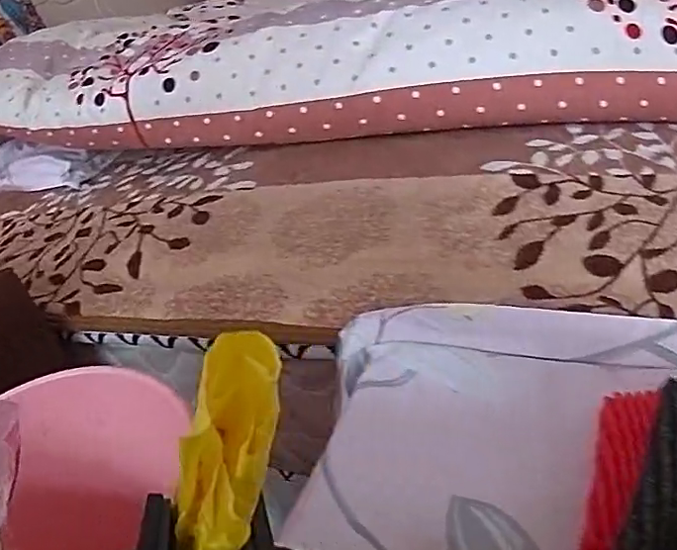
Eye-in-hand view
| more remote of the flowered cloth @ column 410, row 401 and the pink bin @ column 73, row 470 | The pink bin |
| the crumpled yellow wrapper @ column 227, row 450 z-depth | 3.8 inches |
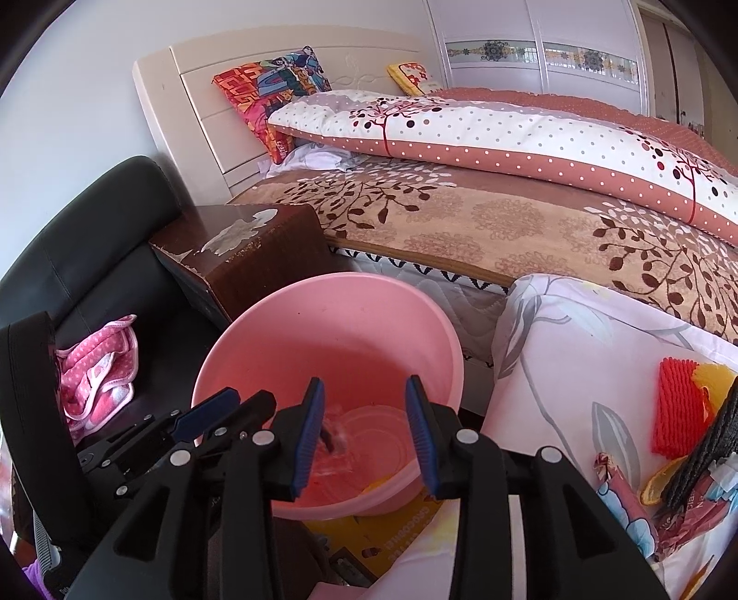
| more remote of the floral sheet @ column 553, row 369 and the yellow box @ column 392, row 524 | The yellow box |
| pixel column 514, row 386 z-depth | 7.4 inches |
